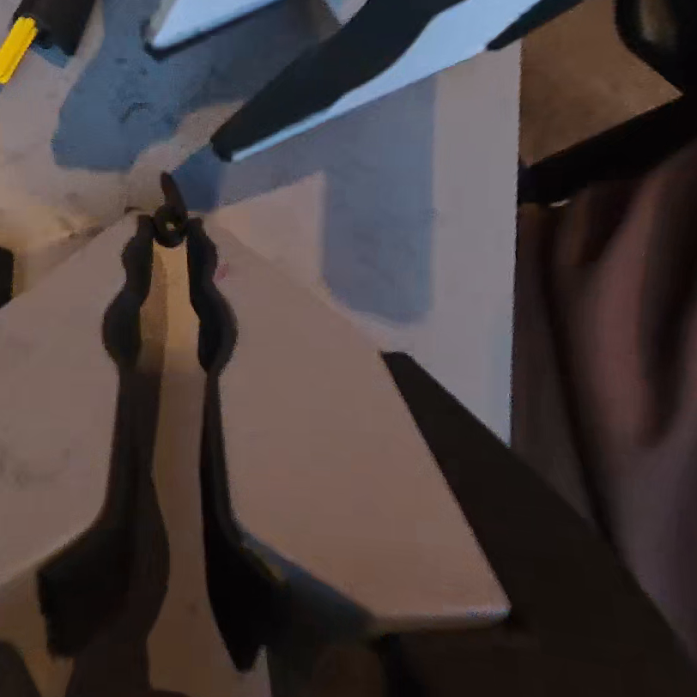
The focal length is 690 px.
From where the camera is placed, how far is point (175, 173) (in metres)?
0.163

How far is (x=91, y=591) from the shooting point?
0.230ft

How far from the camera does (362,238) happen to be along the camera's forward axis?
0.690ft

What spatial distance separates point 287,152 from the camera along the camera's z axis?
0.625 ft

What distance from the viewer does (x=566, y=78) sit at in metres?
1.744

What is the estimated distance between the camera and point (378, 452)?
85 millimetres

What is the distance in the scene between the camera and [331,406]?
0.090m
